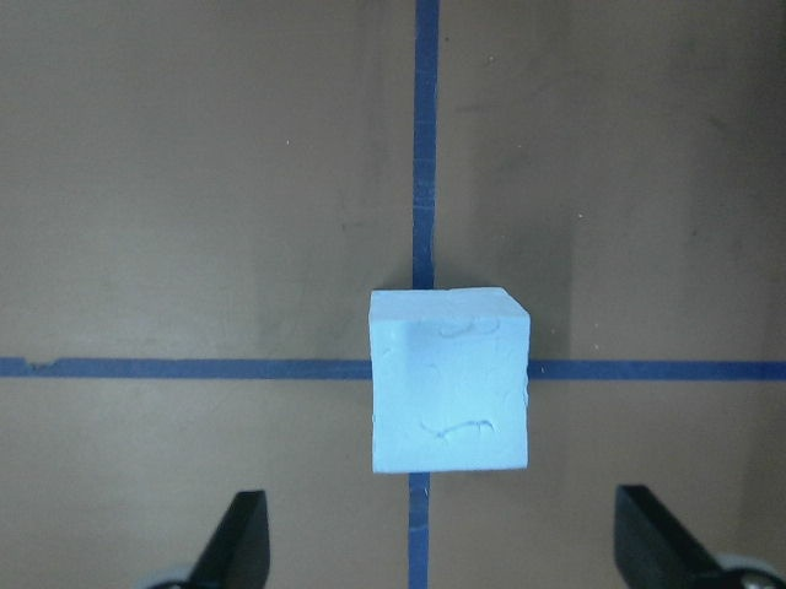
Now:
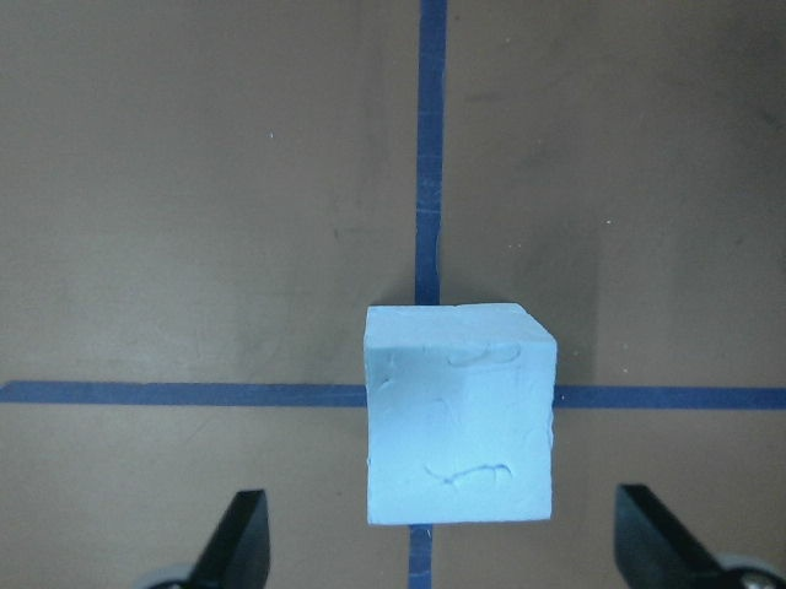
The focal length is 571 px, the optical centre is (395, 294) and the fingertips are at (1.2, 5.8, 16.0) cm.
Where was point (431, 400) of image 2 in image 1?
[425, 366]
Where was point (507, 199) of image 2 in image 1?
[492, 197]
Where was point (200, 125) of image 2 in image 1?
[225, 134]
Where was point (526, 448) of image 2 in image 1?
[505, 407]
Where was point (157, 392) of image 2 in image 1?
[188, 367]
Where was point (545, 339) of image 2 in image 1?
[521, 314]
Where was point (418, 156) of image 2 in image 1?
[414, 160]
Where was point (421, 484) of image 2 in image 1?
[418, 438]
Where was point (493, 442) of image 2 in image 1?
[477, 402]
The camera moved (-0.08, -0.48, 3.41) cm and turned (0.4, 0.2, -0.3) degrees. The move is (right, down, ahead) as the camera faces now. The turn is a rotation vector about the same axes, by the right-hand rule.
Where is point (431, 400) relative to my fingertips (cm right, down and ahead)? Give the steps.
In image 1: (425, 366)
Lens distortion: small
Corrected for the turn = (425, 366) rotated by (-0.4, -0.2, 0.3) degrees = (423, 370)
Parallax in y = 370 - 400 = -30 px
Pixels from centre = 370 - 294 = 76 px
Depth = (focal length × move down - pixels from centre × move ahead) / parallax = (571 × (-0.48) - 76 × 3.41) / (-30) = (-274.08 - 259.16) / (-30) = -533.24 / (-30) = 17.8 cm
Right of the camera = (x - centre x) × depth / focal length = (431 - 395) × 17.8 / 571 = 1.1 cm
Down from the camera = (y - centre y) × depth / focal length = (400 - 294) × 17.8 / 571 = 3.3 cm
Offset = (right, down, depth) - fingertips = (1.1, 3.3, 17.8) - (1.2, 5.8, 16.0) = (-0.1, -2.5, 1.8) cm
Between the fingers? no
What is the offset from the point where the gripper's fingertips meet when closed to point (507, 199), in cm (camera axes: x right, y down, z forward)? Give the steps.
In image 1: (492, 197)
Lens distortion: small
Corrected for the turn = (492, 197) rotated by (-0.4, -0.2, 0.3) degrees = (490, 202)
Parallax in x = 490 - 507 = -17 px
Pixels from centre = 490 - 395 = 95 px
Depth = (focal length × move right - pixels from centre × move ahead) / parallax = (571 × (-0.08) - 95 × 3.41) / (-17) = (-45.68 - 323.95) / (-17) = -369.63 / (-17) = 21.7 cm
Right of the camera = (x - centre x) × depth / focal length = (507 - 395) × 21.7 / 571 = 4.3 cm
Down from the camera = (y - centre y) × depth / focal length = (199 - 294) × 21.7 / 571 = -3.6 cm
Offset = (right, down, depth) - fingertips = (4.3, -3.6, 21.7) - (1.2, 5.8, 16.0) = (3.1, -9.4, 5.7) cm
Between the fingers? no
